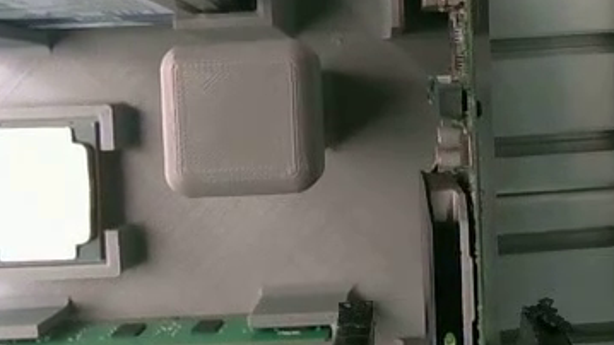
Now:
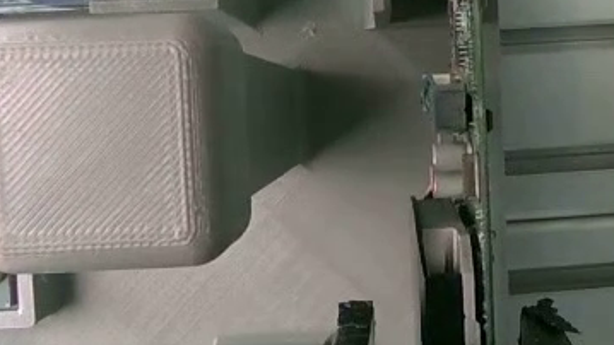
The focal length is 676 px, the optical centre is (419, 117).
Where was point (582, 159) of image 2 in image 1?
[557, 144]
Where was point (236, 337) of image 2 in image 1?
[277, 287]
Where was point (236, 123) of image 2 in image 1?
[319, 107]
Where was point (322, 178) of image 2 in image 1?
[348, 157]
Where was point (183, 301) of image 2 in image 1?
[235, 258]
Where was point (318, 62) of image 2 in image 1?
[344, 65]
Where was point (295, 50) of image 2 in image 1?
[325, 56]
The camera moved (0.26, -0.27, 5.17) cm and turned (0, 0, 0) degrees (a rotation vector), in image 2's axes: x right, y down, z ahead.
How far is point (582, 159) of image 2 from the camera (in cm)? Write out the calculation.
Same point in image 1: (557, 144)
Lens distortion: small
With the camera's turn undone = (557, 144) rotated by (0, 0, 0) degrees = (557, 144)
Shift in x = 557 - 582 = -25 px
Pixels from centre = 557 - 419 = 138 px
Depth = (focal length · move right - pixels from centre · move ahead) / shift = (676 · 0.26 - 138 · 5.17) / (-25) = (175.76 - 713.46) / (-25) = -537.7 / (-25) = 21.5 cm
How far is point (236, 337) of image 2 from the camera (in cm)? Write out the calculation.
Same point in image 1: (277, 287)
Lens distortion: small
With the camera's turn undone = (277, 287) rotated by (0, 0, 0) degrees = (277, 287)
Shift in y = 287 - 337 = -50 px
Pixels from centre = 287 - 117 = 170 px
Depth = (focal length · move down - pixels from centre · move ahead) / shift = (676 · (-0.27) - 170 · 5.17) / (-50) = (-182.52 - 878.9) / (-50) = -1061.42 / (-50) = 21.2 cm
